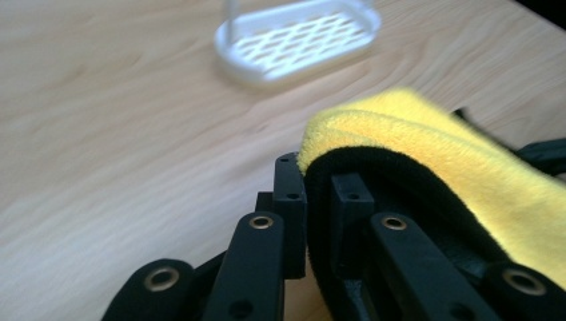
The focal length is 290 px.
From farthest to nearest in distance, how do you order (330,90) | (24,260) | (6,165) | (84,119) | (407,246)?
(330,90)
(84,119)
(6,165)
(24,260)
(407,246)

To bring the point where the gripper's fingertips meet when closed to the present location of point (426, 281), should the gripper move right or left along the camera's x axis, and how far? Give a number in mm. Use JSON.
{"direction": "right", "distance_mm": 17}

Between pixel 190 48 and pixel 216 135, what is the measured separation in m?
0.098

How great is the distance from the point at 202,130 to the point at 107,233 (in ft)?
0.288

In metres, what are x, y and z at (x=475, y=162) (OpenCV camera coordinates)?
(0.091, 0.001, 0.135)

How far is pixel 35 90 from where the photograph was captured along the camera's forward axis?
202 mm

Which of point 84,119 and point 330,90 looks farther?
point 330,90

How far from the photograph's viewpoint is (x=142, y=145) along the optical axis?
0.193m

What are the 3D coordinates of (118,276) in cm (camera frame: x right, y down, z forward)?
(-8.6, 6.0, 15.0)

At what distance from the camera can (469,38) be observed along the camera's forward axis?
344 millimetres

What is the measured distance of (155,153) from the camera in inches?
7.54

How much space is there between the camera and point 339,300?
0.088 meters

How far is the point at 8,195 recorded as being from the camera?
162 millimetres

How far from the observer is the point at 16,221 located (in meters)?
0.155

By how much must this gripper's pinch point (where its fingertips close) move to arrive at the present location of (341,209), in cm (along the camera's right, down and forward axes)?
(0.6, 0.6, -3.5)

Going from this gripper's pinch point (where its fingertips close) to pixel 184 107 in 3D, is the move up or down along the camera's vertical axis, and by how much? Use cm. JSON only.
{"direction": "up", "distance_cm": 4.7}

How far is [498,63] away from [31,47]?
0.450 meters

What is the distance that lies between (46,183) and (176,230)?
82 millimetres

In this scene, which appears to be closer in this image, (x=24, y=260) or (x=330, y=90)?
(x=24, y=260)

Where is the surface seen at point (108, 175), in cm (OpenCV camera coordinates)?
(-10.8, 0.9, 17.8)

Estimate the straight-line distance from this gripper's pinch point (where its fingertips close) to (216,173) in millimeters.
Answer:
94

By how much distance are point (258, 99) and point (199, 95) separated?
4.6cm

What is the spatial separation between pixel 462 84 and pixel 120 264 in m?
0.328

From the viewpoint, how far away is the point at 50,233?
6.10 inches

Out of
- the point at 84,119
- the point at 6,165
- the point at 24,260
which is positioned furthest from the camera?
the point at 84,119

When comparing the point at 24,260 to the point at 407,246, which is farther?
the point at 24,260

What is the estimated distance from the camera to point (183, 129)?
20.6 centimetres
